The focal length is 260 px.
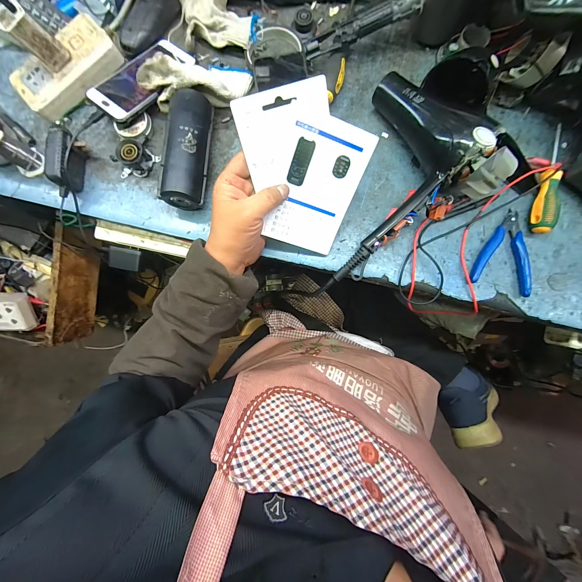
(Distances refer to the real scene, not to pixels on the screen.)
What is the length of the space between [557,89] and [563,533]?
162.6cm

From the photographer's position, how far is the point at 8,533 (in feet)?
0.416

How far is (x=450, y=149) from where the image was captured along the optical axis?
310 millimetres

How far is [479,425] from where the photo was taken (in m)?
0.509

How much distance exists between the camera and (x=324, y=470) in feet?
0.579

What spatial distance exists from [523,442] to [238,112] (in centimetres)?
151.4

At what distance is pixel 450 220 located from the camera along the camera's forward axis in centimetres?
36.9

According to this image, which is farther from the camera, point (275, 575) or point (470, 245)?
point (470, 245)

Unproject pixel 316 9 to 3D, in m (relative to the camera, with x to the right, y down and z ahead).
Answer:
(0.040, -0.448, 0.411)

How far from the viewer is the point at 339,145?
0.297 m

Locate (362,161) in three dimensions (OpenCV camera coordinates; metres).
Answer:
(0.085, -0.154, 0.306)

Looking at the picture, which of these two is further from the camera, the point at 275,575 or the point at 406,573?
the point at 406,573

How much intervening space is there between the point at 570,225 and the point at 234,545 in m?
0.540

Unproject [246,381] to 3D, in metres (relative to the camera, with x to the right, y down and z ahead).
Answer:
(-0.044, 0.089, 0.255)

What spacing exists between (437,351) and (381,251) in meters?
0.313

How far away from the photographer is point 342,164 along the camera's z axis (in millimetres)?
307

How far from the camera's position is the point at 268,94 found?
269 mm

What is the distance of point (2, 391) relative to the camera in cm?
116.2

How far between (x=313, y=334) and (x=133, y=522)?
367mm

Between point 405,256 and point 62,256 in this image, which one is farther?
point 62,256

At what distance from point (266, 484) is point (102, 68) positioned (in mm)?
559

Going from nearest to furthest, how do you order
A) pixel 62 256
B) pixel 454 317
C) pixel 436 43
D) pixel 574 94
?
pixel 574 94
pixel 436 43
pixel 62 256
pixel 454 317

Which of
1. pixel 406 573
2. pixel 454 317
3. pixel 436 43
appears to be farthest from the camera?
pixel 454 317
